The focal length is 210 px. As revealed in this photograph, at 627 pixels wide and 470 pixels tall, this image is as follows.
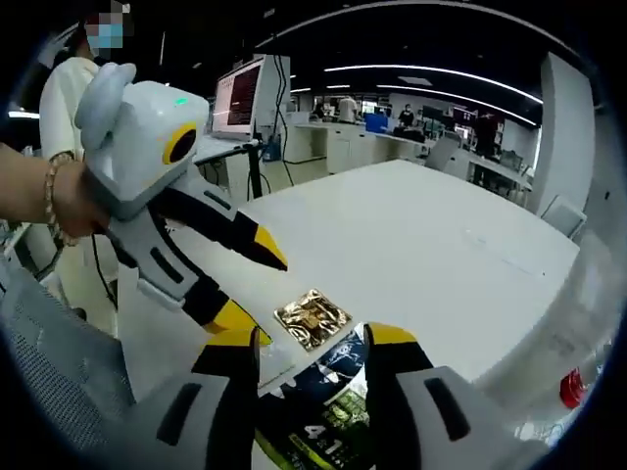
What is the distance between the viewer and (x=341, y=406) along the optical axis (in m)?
0.130

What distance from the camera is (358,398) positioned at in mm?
136

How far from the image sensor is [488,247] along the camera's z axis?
325 millimetres

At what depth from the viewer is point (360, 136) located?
92.55 inches

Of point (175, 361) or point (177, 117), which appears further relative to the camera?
point (175, 361)

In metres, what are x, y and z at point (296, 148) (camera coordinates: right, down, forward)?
(-0.259, -1.533, 3.412)

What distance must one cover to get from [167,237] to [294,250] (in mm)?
230

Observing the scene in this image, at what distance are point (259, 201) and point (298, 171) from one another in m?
2.823

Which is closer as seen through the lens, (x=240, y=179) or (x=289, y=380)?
(x=289, y=380)

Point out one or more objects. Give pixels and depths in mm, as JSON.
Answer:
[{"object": "dark sachet", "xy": [318, 406], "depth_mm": 132}, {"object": "white table", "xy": [442, 255], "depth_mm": 310}]

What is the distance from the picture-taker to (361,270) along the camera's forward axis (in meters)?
0.286

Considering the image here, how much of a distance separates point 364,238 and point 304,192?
245mm

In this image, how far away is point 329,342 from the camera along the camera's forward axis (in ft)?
0.634

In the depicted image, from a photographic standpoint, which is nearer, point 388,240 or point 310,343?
point 310,343

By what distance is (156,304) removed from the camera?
0.711 ft

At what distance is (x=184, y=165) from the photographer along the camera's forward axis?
12.4 cm

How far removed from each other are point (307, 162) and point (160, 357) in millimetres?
3830

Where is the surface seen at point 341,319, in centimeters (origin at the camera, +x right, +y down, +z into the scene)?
(3.4, 9.5, 21.7)
